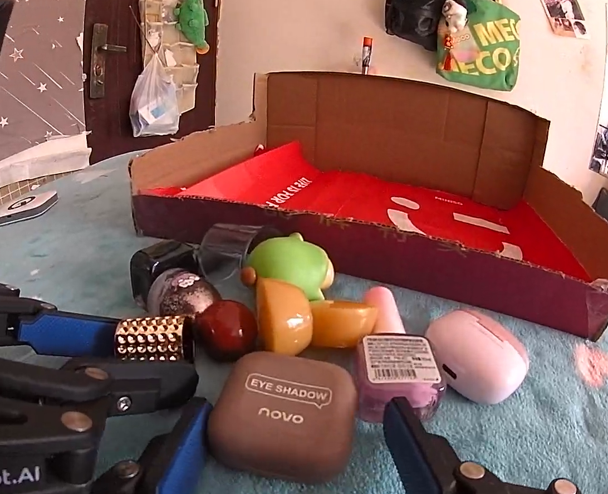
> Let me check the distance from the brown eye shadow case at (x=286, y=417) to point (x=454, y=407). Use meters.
Somewhere around 0.075 m.
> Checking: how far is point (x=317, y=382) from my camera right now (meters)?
Estimated at 0.111 m.
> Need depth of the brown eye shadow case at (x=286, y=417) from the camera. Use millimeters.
The depth is 97 mm.
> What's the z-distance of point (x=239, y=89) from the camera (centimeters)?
Around 147.2 cm.
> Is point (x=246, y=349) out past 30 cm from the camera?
no
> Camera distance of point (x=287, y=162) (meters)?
0.406 m, roughly.
